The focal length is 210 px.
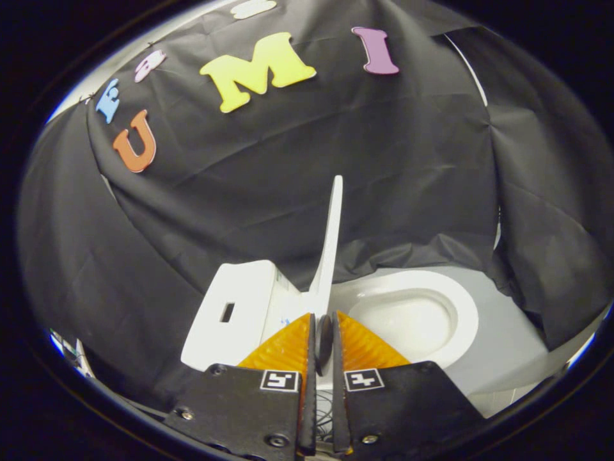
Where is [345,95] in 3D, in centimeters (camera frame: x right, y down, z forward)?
(13.2, -59.6, 61.0)

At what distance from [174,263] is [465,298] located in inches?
56.96

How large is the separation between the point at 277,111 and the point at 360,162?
1.401 feet

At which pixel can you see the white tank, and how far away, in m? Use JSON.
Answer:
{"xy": [236, 307], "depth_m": 0.430}

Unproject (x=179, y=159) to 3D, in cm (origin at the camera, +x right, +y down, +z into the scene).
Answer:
(-61.9, -38.5, 78.7)

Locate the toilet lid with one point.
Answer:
[329,246]

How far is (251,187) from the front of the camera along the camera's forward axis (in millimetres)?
910

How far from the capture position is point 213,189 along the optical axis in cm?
90.9

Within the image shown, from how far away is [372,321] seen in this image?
51.9 cm

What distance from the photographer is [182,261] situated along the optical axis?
114.4cm

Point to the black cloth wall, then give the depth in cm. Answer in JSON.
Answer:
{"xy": [268, 178], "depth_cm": 87.9}

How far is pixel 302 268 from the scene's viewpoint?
1.240 meters

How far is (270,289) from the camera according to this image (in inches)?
18.64

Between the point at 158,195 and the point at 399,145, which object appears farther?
the point at 158,195

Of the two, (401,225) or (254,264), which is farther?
(401,225)

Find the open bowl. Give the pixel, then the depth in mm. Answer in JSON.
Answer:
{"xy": [415, 314], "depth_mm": 478}

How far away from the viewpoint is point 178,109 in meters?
0.608

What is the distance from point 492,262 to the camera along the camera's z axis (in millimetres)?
761

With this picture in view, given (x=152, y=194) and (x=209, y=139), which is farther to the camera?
(x=152, y=194)

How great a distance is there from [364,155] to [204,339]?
914 mm

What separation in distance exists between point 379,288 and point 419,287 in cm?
11.3
